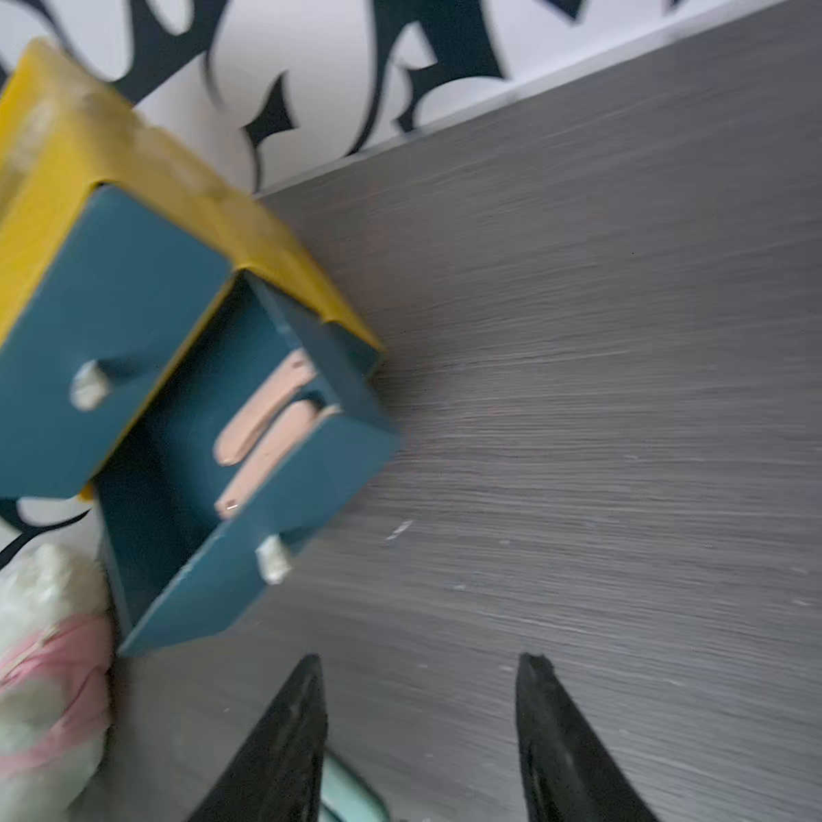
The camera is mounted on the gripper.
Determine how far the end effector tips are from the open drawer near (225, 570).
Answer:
Close to 19.3 centimeters.
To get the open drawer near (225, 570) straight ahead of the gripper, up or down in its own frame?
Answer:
Shift down.
